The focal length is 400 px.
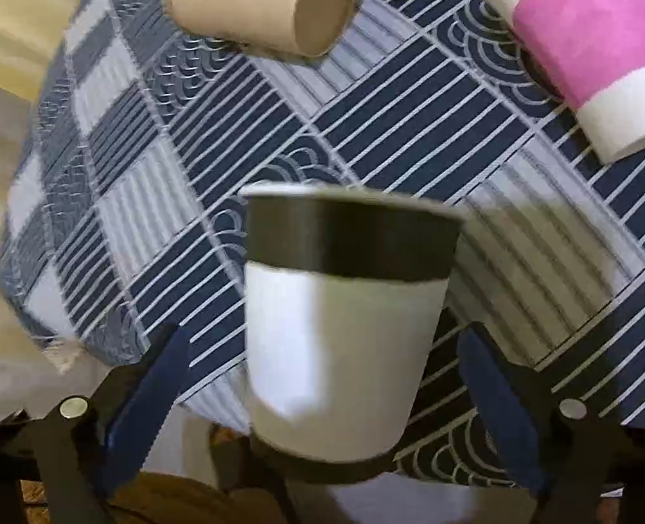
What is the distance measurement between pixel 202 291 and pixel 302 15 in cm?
14.6

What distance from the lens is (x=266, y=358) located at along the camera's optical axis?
0.121 m

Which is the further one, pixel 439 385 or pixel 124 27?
pixel 124 27

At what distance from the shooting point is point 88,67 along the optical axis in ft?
0.973

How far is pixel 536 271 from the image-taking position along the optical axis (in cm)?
13.6

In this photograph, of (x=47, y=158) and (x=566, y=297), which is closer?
(x=566, y=297)

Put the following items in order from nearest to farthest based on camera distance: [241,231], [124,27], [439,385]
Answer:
[439,385], [241,231], [124,27]

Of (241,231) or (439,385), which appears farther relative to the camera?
(241,231)

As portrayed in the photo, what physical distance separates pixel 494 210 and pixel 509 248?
0.016 metres

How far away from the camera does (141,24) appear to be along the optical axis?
269 mm

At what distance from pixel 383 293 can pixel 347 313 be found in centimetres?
1.1

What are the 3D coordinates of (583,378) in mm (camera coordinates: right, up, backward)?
(99, -47, -122)

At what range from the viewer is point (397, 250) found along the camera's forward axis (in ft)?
0.338

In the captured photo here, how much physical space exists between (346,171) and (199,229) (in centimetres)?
8.6

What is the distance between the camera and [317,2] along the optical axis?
15.5cm

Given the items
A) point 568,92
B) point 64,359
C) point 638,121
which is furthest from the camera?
point 64,359

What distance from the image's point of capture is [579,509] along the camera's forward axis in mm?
46

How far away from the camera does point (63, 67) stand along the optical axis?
0.327 m

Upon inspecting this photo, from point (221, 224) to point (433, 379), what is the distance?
0.420 feet

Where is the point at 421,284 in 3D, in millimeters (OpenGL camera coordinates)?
(28, -7, -110)

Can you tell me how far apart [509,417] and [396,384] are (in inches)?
1.73

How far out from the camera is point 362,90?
178 millimetres

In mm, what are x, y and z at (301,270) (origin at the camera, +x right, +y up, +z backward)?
(-6, -2, -106)
